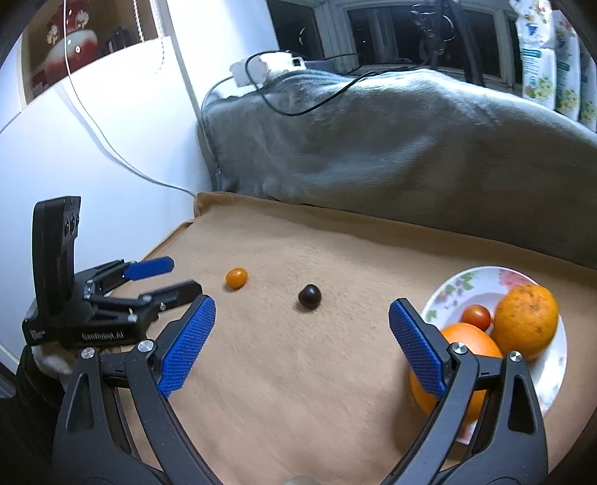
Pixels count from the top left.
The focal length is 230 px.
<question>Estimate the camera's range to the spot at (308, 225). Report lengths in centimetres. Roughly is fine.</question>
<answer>34 centimetres</answer>
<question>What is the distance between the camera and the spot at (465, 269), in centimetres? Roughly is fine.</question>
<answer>22 centimetres</answer>
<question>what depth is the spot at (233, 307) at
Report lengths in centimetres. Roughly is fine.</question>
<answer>27 centimetres</answer>
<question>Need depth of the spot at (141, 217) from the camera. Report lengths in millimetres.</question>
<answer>349 millimetres</answer>
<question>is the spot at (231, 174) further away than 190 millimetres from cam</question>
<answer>Yes</answer>
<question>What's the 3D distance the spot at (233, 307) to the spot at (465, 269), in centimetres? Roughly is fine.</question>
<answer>28 centimetres</answer>
